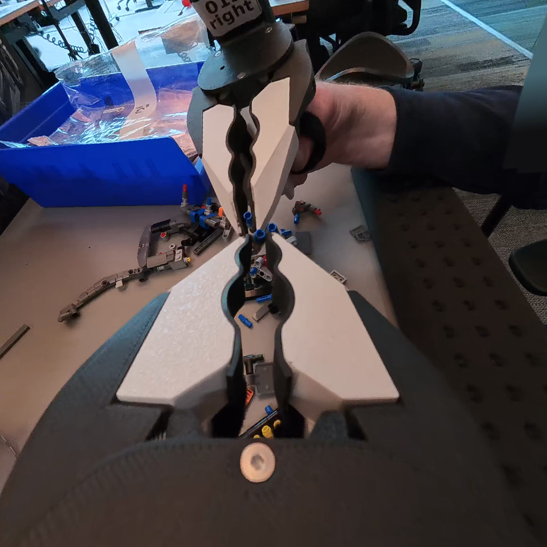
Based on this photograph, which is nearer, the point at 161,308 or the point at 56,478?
the point at 56,478

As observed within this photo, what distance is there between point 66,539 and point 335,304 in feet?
0.249

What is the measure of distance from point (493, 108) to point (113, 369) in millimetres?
365

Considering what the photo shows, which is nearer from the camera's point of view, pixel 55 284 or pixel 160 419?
pixel 160 419

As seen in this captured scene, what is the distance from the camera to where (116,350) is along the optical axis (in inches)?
2.87

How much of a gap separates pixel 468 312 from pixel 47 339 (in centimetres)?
38.8

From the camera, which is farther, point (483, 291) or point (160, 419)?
point (483, 291)

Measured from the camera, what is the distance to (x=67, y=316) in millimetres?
277

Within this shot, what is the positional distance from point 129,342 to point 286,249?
0.222 feet

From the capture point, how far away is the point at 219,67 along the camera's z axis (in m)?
0.199

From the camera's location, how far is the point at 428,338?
22.0 cm

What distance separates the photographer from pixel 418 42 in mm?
2336

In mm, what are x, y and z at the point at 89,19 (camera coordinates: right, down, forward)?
(-2194, -3017, 3161)

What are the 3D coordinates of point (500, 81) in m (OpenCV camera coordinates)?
(1.431, -1.220, 1.832)

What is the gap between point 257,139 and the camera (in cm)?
16.5

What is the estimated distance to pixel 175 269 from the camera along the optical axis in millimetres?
311

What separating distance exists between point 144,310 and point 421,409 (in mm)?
77

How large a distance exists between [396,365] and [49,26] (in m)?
3.386

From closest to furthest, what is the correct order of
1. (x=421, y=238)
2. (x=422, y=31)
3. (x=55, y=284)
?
(x=421, y=238) < (x=55, y=284) < (x=422, y=31)

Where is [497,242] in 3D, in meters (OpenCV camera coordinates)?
(0.875, -0.124, 1.153)

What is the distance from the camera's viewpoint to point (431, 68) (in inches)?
80.41

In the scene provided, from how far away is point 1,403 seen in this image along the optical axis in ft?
0.803

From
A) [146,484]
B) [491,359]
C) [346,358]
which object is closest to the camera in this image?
[146,484]
